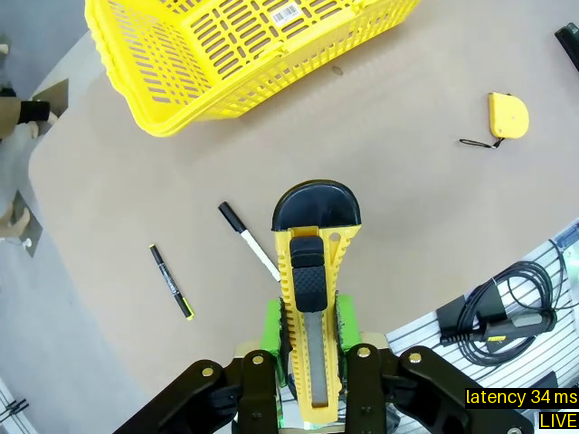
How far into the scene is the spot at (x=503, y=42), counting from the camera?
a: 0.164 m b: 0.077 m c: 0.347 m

c

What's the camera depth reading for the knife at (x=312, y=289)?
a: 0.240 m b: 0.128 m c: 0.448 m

b

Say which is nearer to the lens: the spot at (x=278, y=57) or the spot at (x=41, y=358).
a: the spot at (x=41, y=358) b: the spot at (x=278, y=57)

b

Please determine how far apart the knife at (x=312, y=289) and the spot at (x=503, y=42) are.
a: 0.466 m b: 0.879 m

a

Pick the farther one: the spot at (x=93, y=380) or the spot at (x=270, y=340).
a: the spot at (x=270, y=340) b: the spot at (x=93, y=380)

b

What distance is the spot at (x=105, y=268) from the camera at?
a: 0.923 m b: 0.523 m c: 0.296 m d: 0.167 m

b

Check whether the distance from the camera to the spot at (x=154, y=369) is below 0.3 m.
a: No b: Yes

a

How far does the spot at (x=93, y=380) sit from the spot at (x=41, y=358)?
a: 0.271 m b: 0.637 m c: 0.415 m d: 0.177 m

b

